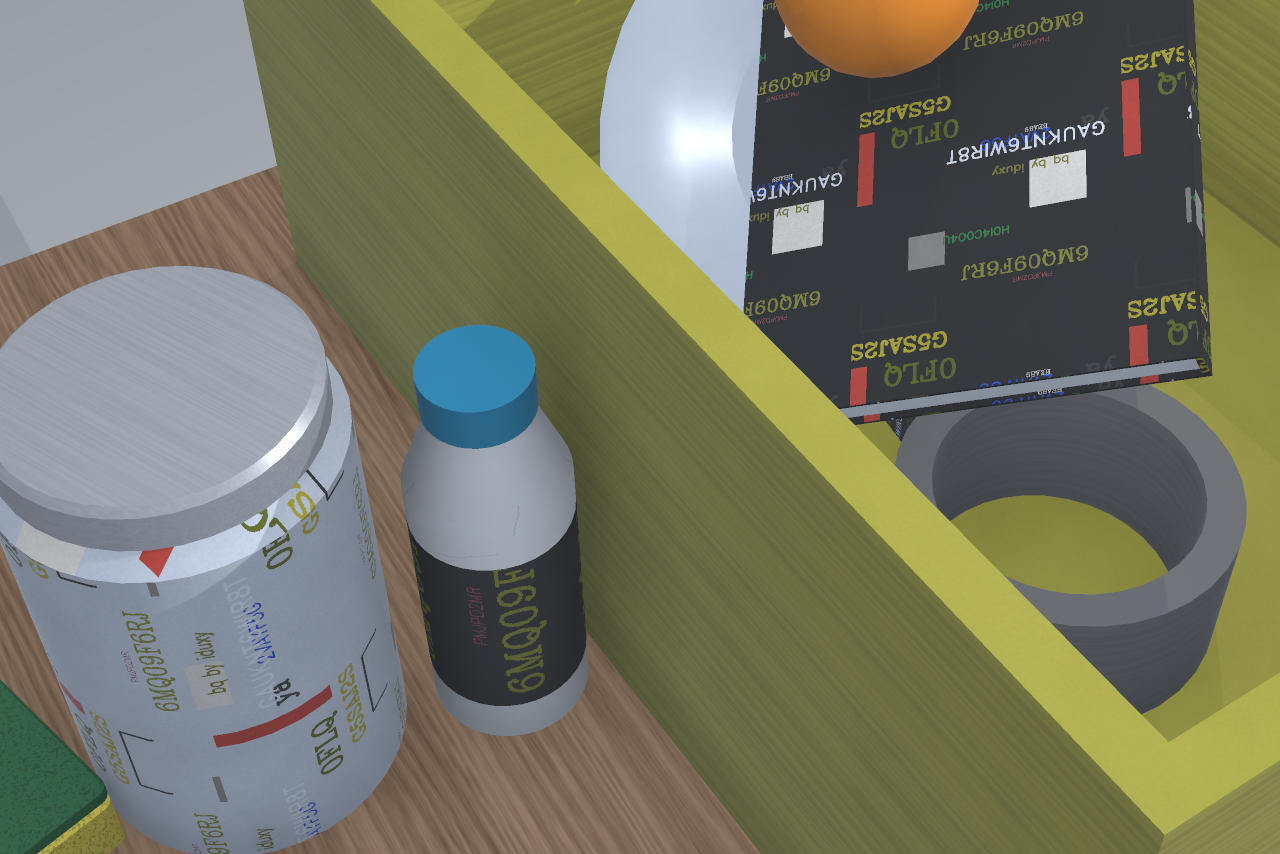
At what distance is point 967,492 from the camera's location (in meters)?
0.602

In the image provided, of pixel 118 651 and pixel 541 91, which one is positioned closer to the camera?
pixel 118 651

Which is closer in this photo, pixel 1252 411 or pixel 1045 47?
pixel 1045 47

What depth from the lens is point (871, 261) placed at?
1.804ft

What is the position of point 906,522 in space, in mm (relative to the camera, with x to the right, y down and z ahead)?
(53, 19, 390)

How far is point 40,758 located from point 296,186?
0.217 meters

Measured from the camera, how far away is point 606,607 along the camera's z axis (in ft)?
1.832

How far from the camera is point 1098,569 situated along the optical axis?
1.942 ft

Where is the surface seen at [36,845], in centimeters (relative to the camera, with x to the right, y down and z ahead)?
(-15.6, 10.8, 51.0)

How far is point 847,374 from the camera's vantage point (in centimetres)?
53.8

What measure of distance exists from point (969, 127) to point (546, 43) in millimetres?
184

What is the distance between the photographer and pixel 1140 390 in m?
0.576

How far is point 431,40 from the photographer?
1.643ft

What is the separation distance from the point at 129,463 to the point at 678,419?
12.4 cm

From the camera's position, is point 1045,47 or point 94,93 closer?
point 1045,47

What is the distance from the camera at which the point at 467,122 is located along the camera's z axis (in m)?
0.489

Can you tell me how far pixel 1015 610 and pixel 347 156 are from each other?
0.958 feet
